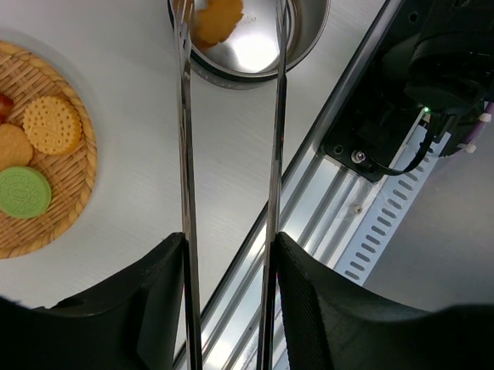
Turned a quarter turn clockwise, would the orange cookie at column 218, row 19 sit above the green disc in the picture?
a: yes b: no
b
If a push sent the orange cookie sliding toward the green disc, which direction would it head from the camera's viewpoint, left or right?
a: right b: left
b
